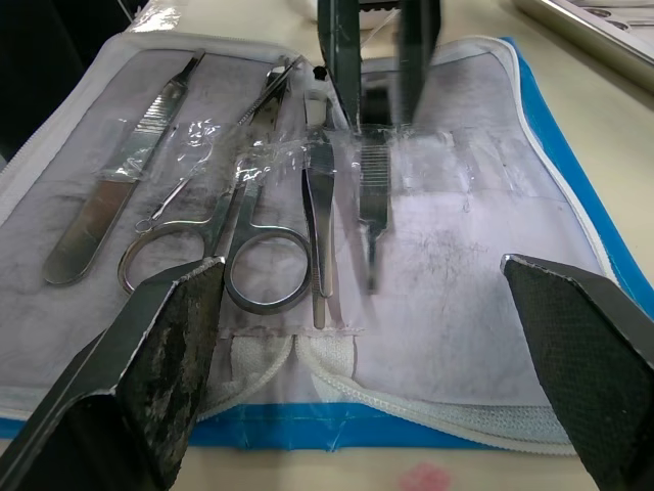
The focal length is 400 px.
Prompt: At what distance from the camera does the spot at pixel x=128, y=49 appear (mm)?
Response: 183 millimeters

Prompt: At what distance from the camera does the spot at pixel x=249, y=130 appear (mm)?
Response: 143 millimeters

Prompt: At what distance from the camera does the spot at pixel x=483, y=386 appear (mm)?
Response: 88 millimeters

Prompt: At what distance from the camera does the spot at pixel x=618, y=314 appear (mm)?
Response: 64 millimeters

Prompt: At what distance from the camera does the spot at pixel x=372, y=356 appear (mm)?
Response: 94 millimeters

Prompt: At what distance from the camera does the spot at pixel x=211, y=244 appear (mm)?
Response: 112 millimeters

